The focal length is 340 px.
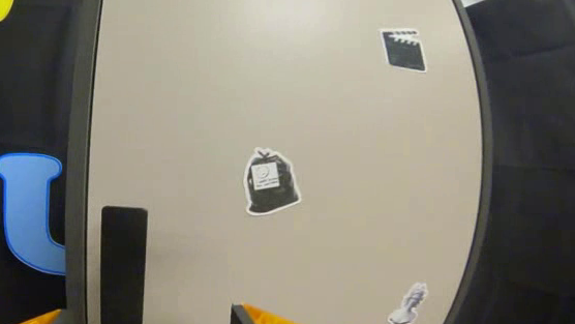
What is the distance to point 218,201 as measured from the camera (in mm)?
225

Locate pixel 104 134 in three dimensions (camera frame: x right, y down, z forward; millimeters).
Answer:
(-120, -22, 201)

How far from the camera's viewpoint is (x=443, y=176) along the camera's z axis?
0.28 meters

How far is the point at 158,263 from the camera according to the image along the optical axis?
0.689 feet

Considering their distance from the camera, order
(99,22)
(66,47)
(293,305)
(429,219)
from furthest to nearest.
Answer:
(66,47) → (429,219) → (293,305) → (99,22)

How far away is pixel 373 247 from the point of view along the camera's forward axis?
26.3 cm

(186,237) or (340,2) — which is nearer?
(186,237)

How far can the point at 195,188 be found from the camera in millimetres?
220

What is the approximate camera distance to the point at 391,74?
10.73 inches

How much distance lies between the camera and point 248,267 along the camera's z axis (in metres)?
0.23

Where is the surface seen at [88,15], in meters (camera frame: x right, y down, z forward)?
(-0.136, -0.131, 0.199)

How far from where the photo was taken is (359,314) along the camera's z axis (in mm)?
261

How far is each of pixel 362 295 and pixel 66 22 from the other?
802 mm

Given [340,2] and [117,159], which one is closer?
[117,159]

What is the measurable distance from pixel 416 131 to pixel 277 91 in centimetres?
12.7

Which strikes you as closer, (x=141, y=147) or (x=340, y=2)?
(x=141, y=147)

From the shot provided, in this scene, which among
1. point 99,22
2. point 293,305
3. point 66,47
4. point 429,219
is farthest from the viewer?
point 66,47

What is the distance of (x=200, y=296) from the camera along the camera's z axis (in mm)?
219

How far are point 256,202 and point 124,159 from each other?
0.318 feet

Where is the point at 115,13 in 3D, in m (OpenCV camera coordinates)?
(-0.117, -0.130, 0.207)

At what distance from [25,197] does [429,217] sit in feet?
2.28

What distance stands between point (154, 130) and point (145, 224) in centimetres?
7.3

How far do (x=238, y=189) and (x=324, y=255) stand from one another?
88 millimetres
